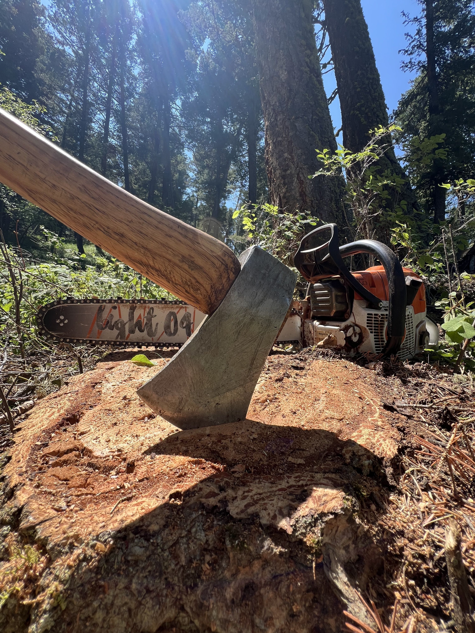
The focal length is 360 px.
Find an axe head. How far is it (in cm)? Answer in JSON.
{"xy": [225, 349], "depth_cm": 39.5}
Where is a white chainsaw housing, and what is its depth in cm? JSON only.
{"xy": [359, 331], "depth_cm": 66.4}
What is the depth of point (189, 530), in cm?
29.2
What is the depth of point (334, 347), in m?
0.688
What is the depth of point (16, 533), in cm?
29.7
